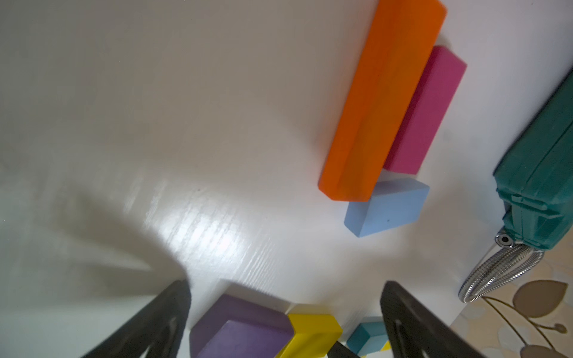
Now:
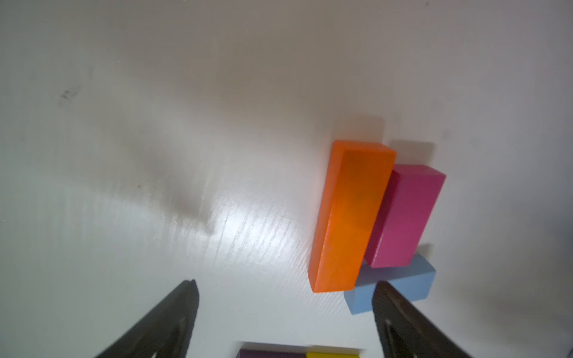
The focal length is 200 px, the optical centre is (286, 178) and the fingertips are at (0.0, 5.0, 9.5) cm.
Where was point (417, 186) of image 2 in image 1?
[446, 72]
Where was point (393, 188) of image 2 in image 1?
[427, 70]
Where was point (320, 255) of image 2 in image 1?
[345, 152]
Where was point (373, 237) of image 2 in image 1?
[399, 132]
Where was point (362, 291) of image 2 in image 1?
[376, 203]
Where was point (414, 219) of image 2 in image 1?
[433, 116]
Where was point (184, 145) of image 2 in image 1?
out of view
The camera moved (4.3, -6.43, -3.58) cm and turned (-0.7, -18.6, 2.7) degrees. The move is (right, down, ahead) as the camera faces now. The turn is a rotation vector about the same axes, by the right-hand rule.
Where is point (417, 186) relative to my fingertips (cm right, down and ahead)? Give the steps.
Match in image 1: (446, 72)
Lens distortion: small
Without the rotation = (446, 72) rotated by (0.7, 18.6, -2.7) degrees = (590, 9)
Shift in y = 9 − 186 = -177 px
Pixels from centre = 9 − 178 = -169 px
Depth = (focal length × move down − pixels from centre × move ahead) ÷ shift = (200 × (-6.43) − (-169) × (-3.58)) ÷ (-177) = (-1286 − 605.02) ÷ (-177) = -1891.02 ÷ (-177) = 10.7 cm
Right of the camera = (x − centre x) × depth ÷ focal length = (417 − 286) × 10.7 ÷ 200 = 7.0 cm
Down from the camera = (y − centre y) × depth ÷ focal length = (186 − 178) × 10.7 ÷ 200 = 0.4 cm
Offset = (right, down, depth) − fingertips = (7.0, 0.4, 10.7) − (0.0, 5.0, 9.5) = (7.0, -4.6, 1.2) cm
Between the fingers? no
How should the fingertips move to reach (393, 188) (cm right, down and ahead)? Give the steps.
Match in image 1: (427, 70)
Lens distortion: small
Without the rotation = (427, 70) rotated by (0.7, 18.6, -2.7) degrees = (553, 14)
Shift in y = 14 − 188 = -174 px
Pixels from centre = 14 − 178 = -164 px
Depth = (focal length × move down − pixels from centre × move ahead) ÷ shift = (200 × (-6.43) − (-164) × (-3.58)) ÷ (-174) = (-1286 − 587.12) ÷ (-174) = -1873.12 ÷ (-174) = 10.8 cm
Right of the camera = (x − centre x) × depth ÷ focal length = (393 − 286) × 10.8 ÷ 200 = 5.8 cm
Down from the camera = (y − centre y) × depth ÷ focal length = (188 − 178) × 10.8 ÷ 200 = 0.5 cm
Offset = (right, down, depth) − fingertips = (5.8, 0.5, 10.8) − (0.0, 5.0, 9.5) = (5.8, -4.5, 1.3) cm
Between the fingers? no
